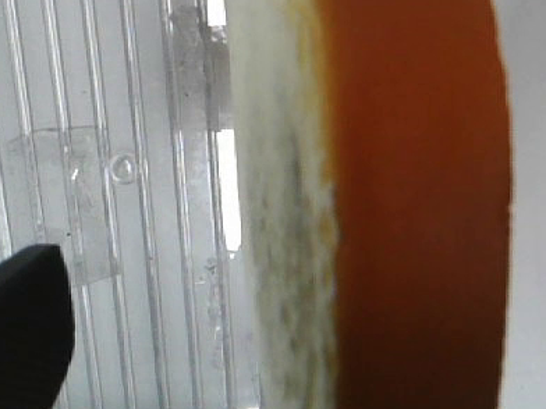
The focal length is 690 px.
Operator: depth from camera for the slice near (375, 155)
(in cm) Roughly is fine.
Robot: approx. 7 cm
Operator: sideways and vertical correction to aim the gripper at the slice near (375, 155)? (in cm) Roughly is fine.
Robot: right: 0 cm, up: 4 cm
